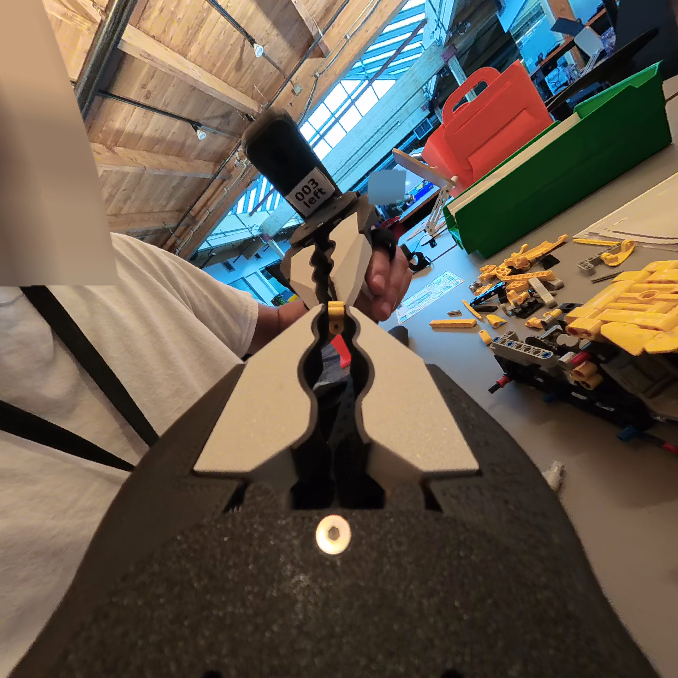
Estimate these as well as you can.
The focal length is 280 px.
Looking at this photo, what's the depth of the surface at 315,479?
Around 256mm.
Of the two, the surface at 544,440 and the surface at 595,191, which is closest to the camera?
It looks like the surface at 544,440 is nearer.
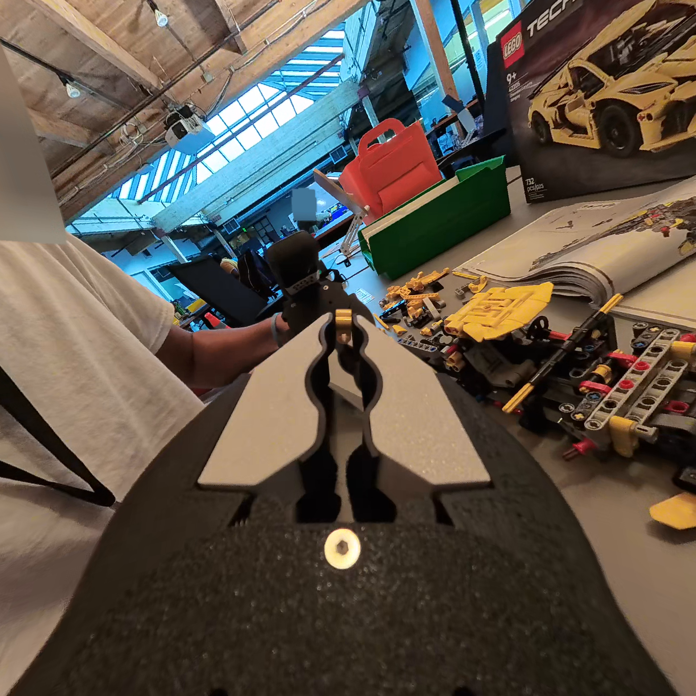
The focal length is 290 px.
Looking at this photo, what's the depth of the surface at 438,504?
Around 61mm.
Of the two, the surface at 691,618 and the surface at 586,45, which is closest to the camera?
It looks like the surface at 691,618 is nearer.
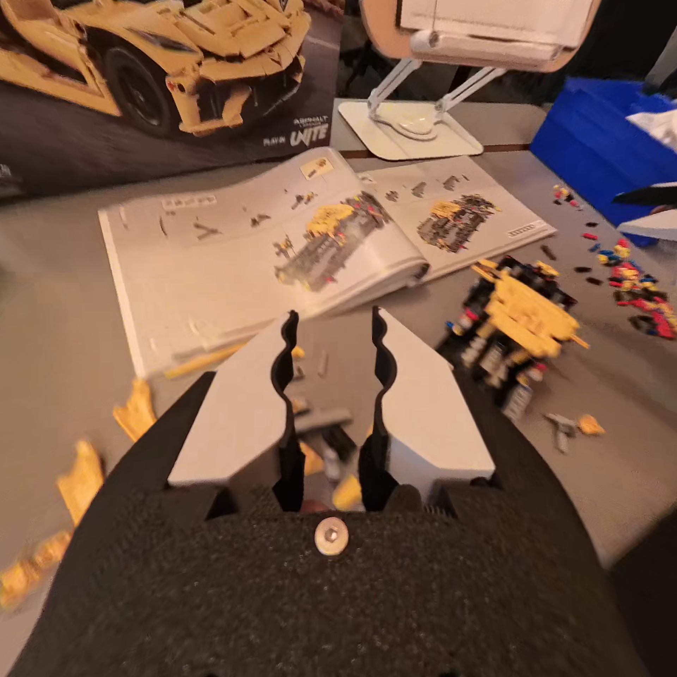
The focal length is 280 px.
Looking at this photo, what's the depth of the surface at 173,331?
Around 231mm.
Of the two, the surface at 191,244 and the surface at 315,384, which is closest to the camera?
It looks like the surface at 315,384 is nearer.
